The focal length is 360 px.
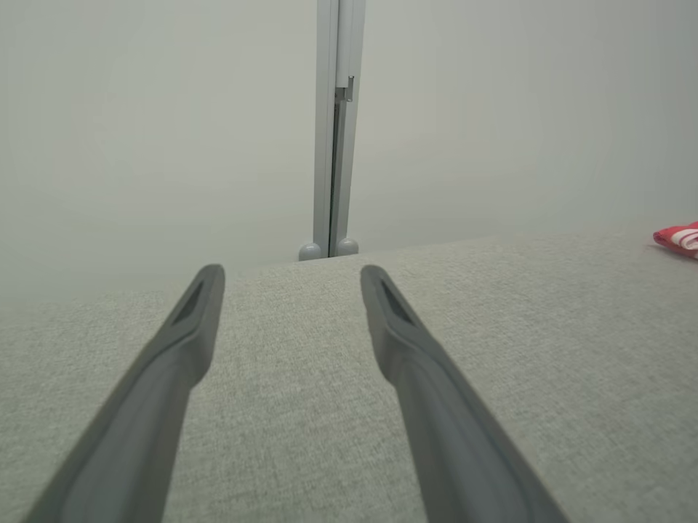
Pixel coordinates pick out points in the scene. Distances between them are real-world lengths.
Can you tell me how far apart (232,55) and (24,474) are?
46.8cm

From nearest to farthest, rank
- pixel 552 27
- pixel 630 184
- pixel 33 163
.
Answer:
pixel 33 163
pixel 552 27
pixel 630 184

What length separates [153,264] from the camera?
0.508 meters

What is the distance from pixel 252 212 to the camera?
1.752ft

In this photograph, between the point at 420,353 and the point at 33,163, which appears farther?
the point at 33,163

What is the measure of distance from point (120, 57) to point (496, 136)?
586mm

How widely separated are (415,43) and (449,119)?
0.132 metres

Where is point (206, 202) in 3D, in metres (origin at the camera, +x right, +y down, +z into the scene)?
(-0.209, -0.087, 0.499)

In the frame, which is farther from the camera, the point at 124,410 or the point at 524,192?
the point at 524,192

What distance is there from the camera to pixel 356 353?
0.191 metres

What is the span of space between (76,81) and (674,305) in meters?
0.604

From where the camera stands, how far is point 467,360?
7.55 inches

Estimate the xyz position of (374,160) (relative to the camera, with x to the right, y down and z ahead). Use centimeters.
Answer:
(4.0, -16.3, 57.8)

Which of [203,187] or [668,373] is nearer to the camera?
[668,373]

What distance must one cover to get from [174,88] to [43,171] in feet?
0.655

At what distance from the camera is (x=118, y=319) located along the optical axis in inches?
8.32

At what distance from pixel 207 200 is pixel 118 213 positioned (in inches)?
4.90

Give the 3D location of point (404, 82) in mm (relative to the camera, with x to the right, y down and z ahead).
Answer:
(83, -270, 538)

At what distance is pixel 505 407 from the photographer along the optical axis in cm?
16.6

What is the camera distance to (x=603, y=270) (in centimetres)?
29.9

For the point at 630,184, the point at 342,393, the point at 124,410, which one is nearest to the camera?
the point at 124,410

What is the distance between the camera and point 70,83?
1.224ft

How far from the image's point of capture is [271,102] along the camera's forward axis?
1.556 ft
